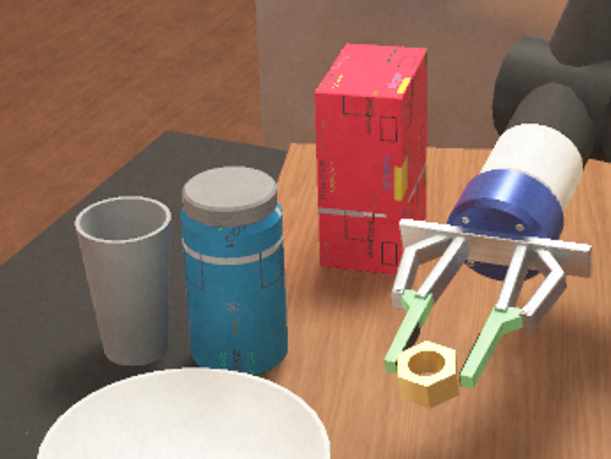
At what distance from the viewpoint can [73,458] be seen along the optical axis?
89.5cm

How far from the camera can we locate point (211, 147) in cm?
133.4

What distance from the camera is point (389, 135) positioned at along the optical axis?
106.2cm

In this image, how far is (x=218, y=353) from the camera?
98.9 centimetres

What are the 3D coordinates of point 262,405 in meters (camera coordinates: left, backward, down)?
(0.028, -0.930, 0.113)

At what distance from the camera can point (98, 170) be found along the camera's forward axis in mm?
2643

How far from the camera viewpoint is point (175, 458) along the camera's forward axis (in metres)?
0.921

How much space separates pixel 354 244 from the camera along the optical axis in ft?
3.659

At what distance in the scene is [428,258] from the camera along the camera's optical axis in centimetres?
90.1

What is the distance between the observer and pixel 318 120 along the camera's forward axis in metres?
1.072
